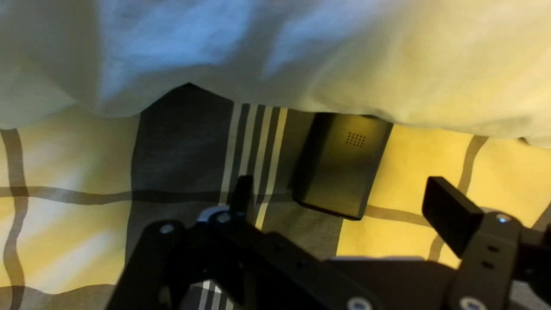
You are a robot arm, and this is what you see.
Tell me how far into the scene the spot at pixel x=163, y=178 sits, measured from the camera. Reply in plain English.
It's 21 centimeters away.
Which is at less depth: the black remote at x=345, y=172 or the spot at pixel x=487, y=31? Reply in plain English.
The spot at pixel x=487, y=31, it seems.
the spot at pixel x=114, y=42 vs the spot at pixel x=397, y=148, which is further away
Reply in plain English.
Probably the spot at pixel x=397, y=148.
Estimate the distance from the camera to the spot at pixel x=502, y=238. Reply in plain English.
The spot at pixel x=502, y=238 sits about 10 centimeters away.
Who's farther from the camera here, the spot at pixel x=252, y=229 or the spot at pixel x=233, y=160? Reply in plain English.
The spot at pixel x=233, y=160, it's more distant.
